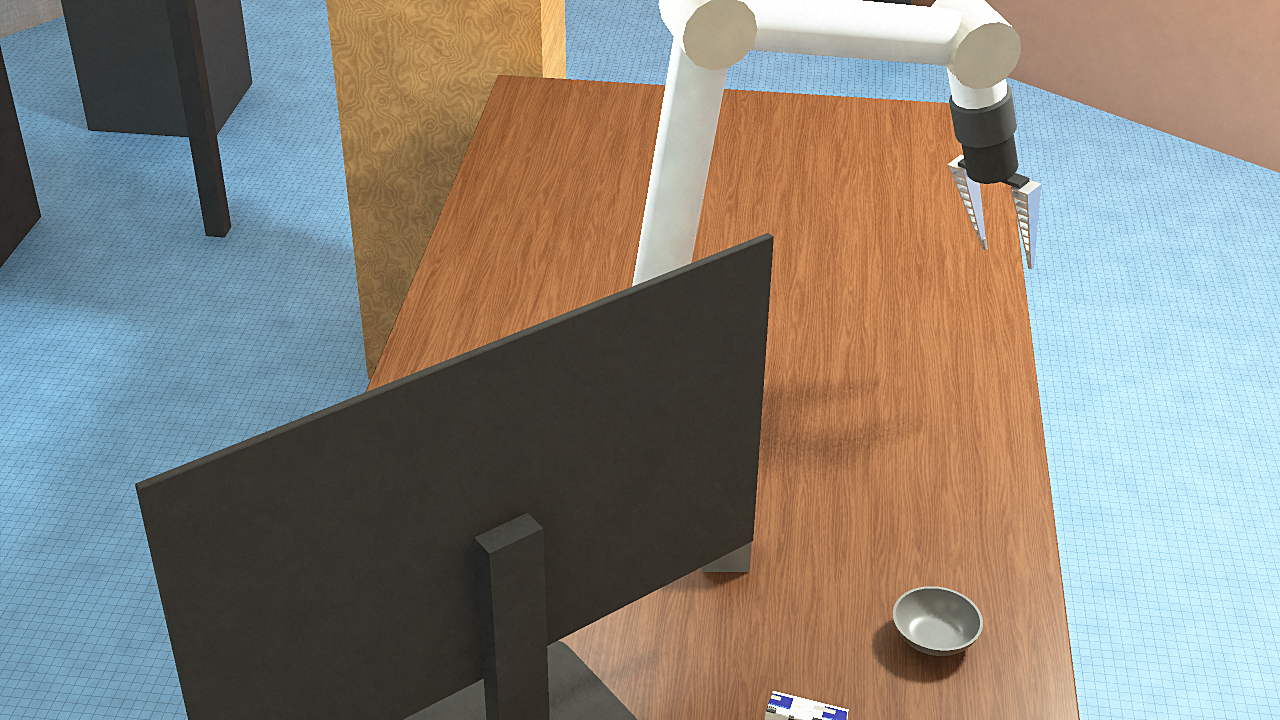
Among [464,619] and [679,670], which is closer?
[464,619]

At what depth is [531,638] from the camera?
1500 mm

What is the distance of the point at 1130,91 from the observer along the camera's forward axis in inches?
160.84

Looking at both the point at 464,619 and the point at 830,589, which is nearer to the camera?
the point at 464,619

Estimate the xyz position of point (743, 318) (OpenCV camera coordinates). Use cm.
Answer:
(9.4, -3.8, 150.0)

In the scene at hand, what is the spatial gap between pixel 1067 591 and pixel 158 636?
1502 millimetres

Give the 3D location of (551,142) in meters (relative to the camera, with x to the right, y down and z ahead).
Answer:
(-0.138, -0.339, 2.569)

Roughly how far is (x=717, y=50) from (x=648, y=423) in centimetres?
41.0

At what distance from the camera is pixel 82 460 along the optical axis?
3.018 meters

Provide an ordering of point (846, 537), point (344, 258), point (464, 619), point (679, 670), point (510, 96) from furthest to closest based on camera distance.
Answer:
point (344, 258)
point (510, 96)
point (846, 537)
point (679, 670)
point (464, 619)

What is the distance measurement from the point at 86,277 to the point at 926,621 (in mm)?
2355

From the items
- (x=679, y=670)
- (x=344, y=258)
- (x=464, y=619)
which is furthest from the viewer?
(x=344, y=258)

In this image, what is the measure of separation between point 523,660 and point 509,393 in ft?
0.941

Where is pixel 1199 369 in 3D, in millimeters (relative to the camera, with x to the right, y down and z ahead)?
(1114, 19, 3277)

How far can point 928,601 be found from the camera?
1740 mm

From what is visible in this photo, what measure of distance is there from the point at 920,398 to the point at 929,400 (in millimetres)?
11

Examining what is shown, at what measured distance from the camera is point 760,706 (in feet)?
5.379

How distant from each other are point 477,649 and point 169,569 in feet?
1.158

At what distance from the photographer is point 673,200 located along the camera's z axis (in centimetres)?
176.5

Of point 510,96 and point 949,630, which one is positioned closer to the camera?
point 949,630

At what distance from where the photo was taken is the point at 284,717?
4.571 feet

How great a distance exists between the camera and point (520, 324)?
7.118 feet

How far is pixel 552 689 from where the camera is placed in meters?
1.642
